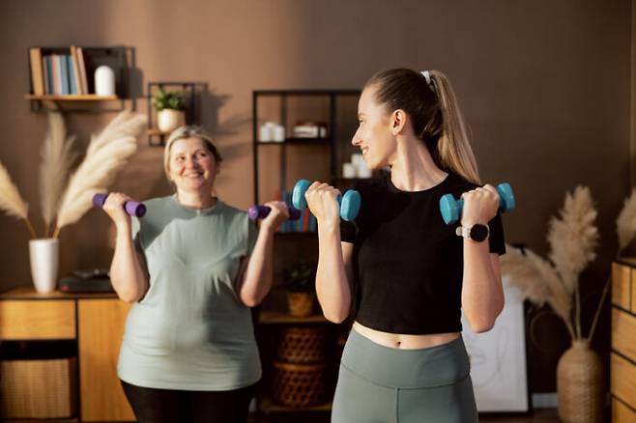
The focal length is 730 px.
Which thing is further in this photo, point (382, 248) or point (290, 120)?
point (290, 120)

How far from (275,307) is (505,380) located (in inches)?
51.3

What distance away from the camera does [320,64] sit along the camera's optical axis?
399 cm

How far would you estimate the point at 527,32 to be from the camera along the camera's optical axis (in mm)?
4020

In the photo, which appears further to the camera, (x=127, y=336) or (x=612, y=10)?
(x=612, y=10)

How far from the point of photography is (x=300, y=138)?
149 inches

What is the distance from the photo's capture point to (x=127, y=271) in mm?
2256

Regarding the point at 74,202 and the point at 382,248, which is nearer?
the point at 382,248

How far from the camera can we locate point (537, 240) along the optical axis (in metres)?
4.10

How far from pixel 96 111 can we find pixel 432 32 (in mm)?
1895

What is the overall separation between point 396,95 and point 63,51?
2949 mm

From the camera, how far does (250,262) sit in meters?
2.36

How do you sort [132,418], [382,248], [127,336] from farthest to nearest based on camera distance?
[132,418] > [127,336] > [382,248]

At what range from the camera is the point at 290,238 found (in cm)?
405

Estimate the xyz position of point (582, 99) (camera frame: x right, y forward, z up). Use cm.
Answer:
(148, 406, 62)

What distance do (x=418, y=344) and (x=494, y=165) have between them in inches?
109

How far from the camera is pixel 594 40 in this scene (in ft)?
13.2

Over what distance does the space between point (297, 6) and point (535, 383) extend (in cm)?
251

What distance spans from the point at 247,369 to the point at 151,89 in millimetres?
2181

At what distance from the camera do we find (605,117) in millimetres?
4062

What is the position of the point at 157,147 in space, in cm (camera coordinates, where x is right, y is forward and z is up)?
(-89, 401, 35)

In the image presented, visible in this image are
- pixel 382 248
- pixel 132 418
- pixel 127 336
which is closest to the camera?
pixel 382 248

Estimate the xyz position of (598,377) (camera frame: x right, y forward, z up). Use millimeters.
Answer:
(1449, 3750, -855)
